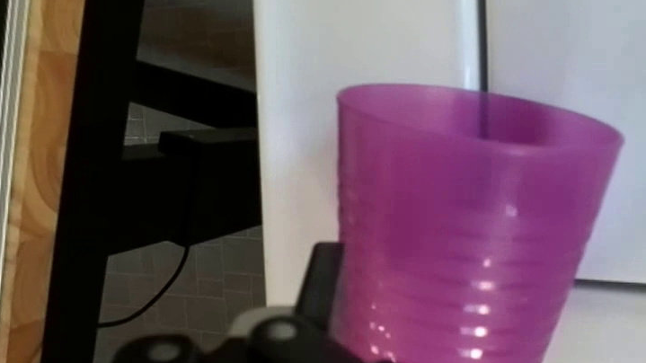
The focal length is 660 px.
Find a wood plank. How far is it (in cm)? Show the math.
Pixel: (29, 177)
Opposite edges: (12, 189), (59, 194)
Apparent size = √((59 − 12)² + (194 − 189)²) = 47 px
Physical size ≈ 3.1 cm
Distance from the camera = focal length × physical size ÷ apparent size = 660 × 3.1 ÷ 47 = 43.5 cm
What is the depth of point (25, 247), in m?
0.428
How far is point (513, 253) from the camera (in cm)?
16.1
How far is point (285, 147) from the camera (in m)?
0.240
